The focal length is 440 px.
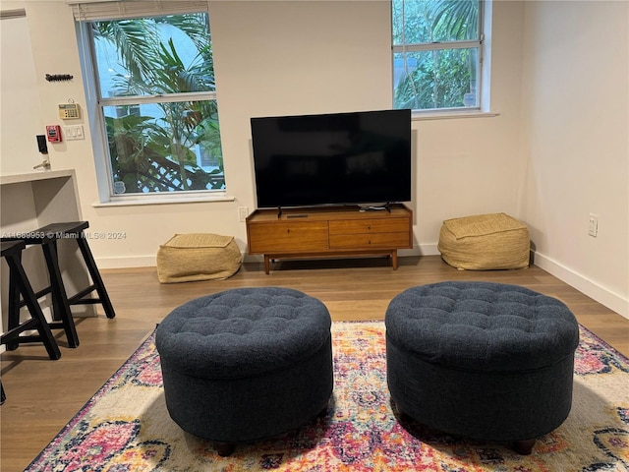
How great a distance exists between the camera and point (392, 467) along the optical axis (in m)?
1.37

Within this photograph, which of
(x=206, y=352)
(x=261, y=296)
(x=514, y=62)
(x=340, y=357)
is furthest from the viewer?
(x=514, y=62)

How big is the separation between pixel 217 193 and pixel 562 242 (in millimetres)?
2884

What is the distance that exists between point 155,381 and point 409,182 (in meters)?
2.43

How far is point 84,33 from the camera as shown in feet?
12.5

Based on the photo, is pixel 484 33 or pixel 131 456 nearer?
pixel 131 456

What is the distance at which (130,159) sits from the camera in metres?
4.11

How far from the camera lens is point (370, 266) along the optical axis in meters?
3.64

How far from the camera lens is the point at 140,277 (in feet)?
12.0

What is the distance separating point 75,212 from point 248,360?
77.3 inches

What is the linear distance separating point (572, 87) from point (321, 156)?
70.6 inches

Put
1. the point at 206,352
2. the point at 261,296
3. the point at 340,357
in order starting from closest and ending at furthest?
the point at 206,352 → the point at 261,296 → the point at 340,357

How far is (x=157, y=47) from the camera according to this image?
3.90m

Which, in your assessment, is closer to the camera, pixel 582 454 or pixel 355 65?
pixel 582 454

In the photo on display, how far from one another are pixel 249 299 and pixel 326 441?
22.9 inches

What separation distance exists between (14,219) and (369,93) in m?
2.71

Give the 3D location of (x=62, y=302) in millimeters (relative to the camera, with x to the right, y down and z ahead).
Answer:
(-1343, 353, 2326)

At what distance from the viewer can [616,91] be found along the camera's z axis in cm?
241

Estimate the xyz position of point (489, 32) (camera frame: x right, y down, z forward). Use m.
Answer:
(1.44, -1.67, 3.59)

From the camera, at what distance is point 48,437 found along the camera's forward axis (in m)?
1.61

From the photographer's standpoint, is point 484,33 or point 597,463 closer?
point 597,463

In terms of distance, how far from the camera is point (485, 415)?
131 centimetres

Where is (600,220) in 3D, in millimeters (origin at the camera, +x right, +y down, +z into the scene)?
(1710, -91, 2615)
